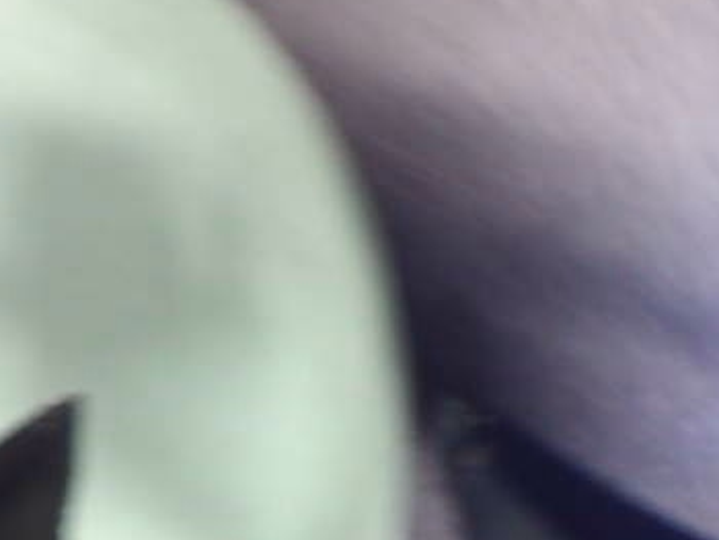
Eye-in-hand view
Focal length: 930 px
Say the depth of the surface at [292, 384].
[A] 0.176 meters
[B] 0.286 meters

[A] 0.176 meters

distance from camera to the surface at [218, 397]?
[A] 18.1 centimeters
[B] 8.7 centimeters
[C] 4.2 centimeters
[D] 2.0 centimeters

[A] 18.1 centimeters

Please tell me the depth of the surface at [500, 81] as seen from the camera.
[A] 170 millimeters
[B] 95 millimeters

[A] 170 millimeters

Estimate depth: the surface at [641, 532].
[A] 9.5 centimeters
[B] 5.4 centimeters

[A] 9.5 centimeters

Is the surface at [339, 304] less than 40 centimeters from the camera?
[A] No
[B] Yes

[B] Yes

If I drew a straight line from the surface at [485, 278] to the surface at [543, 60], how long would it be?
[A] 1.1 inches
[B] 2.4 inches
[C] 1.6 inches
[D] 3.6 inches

[C] 1.6 inches

